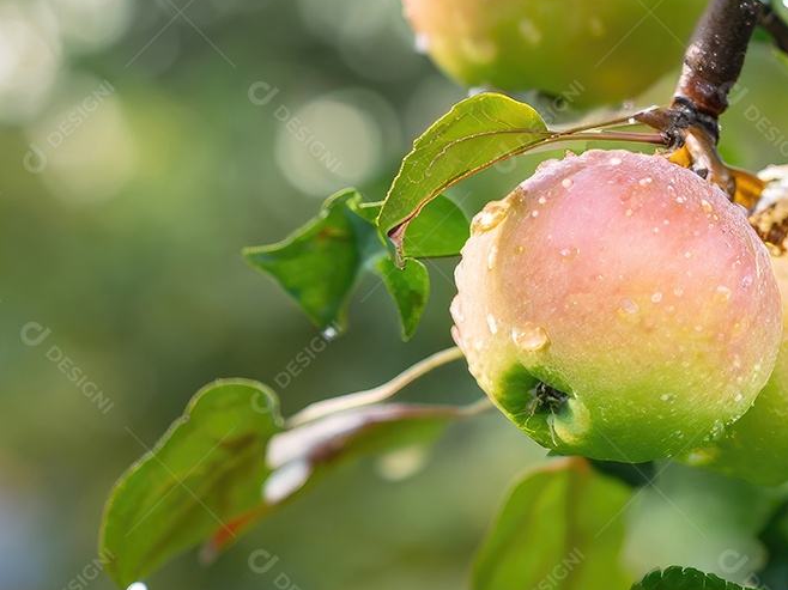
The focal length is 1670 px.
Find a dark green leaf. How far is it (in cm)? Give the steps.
Position in the image: (189, 479)
Opposite edges: (109, 572), (270, 389)
Span in the image = sqrt((270 - 109)^2 + (572 - 389)^2) = 244 px
Physical span: about 5.5 cm
Depth = focal length * physical span / span in the image = 1670 * 5.5 / 244 = 37.6 cm
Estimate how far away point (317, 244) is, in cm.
35.7
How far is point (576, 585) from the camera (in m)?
0.414
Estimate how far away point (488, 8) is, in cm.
36.0
